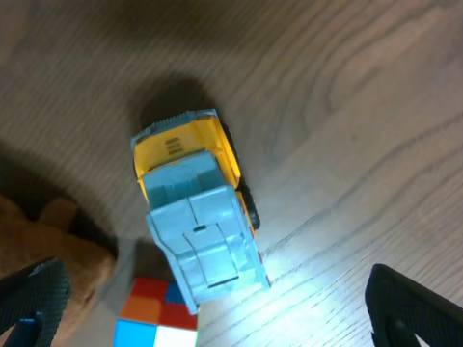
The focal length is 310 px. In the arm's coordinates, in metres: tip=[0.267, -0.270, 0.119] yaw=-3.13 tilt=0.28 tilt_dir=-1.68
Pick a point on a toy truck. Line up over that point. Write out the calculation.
Toy truck: at (197, 212)
Where the gripper would land: (208, 225)
Offset right in the image ≈ -0.005 m
Offset up in the image ≈ 0.007 m
Image right, in the arm's axes = (cos(yaw), sin(yaw)) = (cos(-3.13), sin(-3.13)) = (-1.000, -0.012)
Image up, in the arm's axes = (-sin(yaw), cos(yaw)) = (0.012, -1.000)
Move = offset right * image right + offset up * image up = -0.005 * (-1.000, -0.012) + 0.007 * (0.012, -1.000) = (0.005, -0.007) m
Goal = tip + move = (0.267, -0.270) + (0.005, -0.007) = (0.272, -0.277) m
Distance to move = sqrt(0.005^2 + (-0.007)^2) = 0.009 m
Lined up before the move (within 0.02 m)? 0.009 < 0.02, so yes
